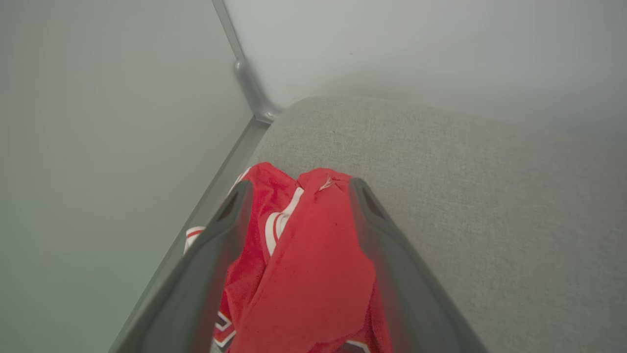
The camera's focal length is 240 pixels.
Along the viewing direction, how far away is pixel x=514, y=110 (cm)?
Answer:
44.6 cm.
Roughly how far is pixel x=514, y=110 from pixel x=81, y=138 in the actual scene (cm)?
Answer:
73.6 cm.
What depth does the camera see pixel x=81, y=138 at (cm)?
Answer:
33.2 cm.
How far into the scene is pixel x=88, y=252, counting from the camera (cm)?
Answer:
38.3 cm.
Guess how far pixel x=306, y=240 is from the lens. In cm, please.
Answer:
17.5 cm.
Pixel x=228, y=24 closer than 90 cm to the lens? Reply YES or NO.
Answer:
YES.
